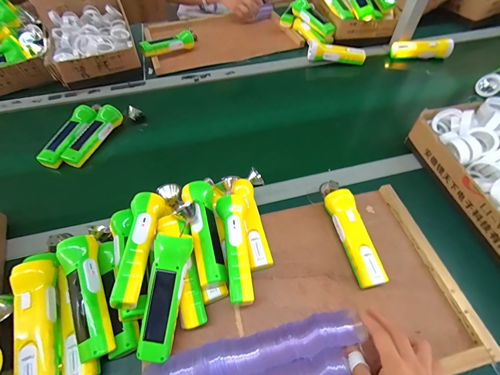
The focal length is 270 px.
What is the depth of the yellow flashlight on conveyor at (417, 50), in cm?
82.7
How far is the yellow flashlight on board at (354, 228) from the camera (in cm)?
46.8
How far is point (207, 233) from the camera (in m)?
0.393
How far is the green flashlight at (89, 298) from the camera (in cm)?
37.2
